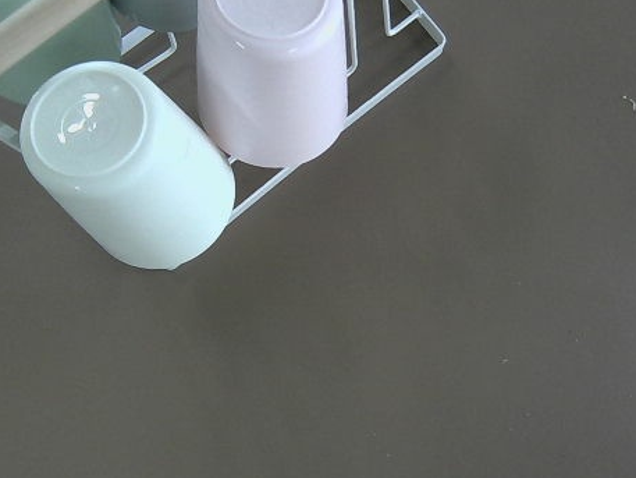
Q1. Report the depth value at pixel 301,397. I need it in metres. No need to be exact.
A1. 0.39m

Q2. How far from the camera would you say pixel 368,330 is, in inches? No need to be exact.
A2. 16in

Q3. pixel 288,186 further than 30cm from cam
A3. yes

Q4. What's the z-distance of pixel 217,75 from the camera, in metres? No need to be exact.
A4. 0.27m

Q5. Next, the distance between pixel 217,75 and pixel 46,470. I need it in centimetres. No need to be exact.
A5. 27cm

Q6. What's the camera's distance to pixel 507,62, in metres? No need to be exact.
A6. 0.42m

